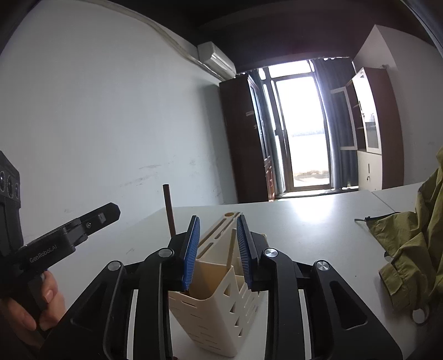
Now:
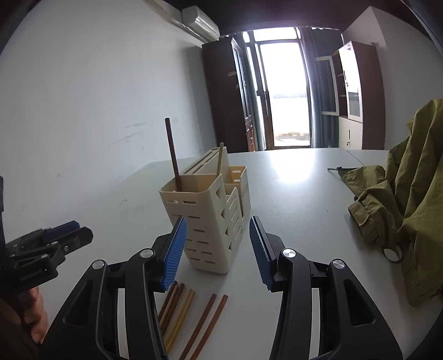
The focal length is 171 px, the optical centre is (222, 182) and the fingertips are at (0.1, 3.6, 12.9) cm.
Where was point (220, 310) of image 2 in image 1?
out of view
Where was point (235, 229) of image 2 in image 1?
[248, 313]
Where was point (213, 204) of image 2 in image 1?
[219, 307]
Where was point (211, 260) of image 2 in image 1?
[216, 346]
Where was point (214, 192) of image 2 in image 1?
[221, 294]
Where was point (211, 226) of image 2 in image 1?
[216, 323]
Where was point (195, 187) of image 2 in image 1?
[202, 280]
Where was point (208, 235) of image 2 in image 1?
[212, 331]
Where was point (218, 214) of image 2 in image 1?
[226, 313]
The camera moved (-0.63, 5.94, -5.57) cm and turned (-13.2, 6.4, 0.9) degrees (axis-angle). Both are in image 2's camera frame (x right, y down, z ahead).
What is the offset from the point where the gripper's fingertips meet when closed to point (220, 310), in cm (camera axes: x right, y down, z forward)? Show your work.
In image 1: out of view, so can't triangulate
Depth by eye ≈ 19.6 cm
Right of the camera ≈ -0.2 cm
Down from the camera ≈ 18.6 cm
From the fingertips = (right, down, depth) - fingertips = (-0.2, 18.6, 19.6) - (0.1, 3.6, 12.9) = (-0.3, 15.0, 6.7) cm
Would closing now pinch that exact spot? no
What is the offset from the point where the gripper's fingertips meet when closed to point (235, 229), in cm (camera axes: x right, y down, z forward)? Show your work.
In image 1: (248, 313)
Lens distortion: too large to triangulate
Depth by eye ≈ 29.1 cm
Right of the camera ≈ 2.4 cm
Down from the camera ≈ 8.3 cm
From the fingertips = (right, down, depth) - fingertips = (2.4, 8.3, 29.1) - (0.1, 3.6, 12.9) = (2.3, 4.7, 16.2) cm
Would closing now pinch that exact spot? no
